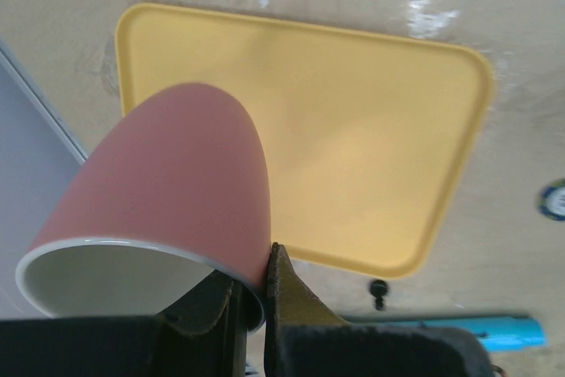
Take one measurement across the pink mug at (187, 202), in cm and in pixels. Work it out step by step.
Physical size ≈ 6.9 cm
Edges: (63, 196), (269, 207)
Apparent size = sqrt((269 - 63)^2 + (207 - 196)^2) = 206 px
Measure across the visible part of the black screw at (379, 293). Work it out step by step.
Physical size ≈ 3.1 cm
Edges: (379, 280), (379, 310)
Apparent size = 310 - 280 = 30 px
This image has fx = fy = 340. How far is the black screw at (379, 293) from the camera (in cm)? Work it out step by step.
Depth = focal length * physical size / apparent size = 340 * 3.1 / 30 = 35.1 cm
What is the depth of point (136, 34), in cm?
29.0
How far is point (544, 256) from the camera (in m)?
0.307
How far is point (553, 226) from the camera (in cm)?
29.3
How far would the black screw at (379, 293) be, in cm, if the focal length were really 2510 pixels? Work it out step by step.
Depth = focal length * physical size / apparent size = 2510 * 3.1 / 30 = 259.4 cm
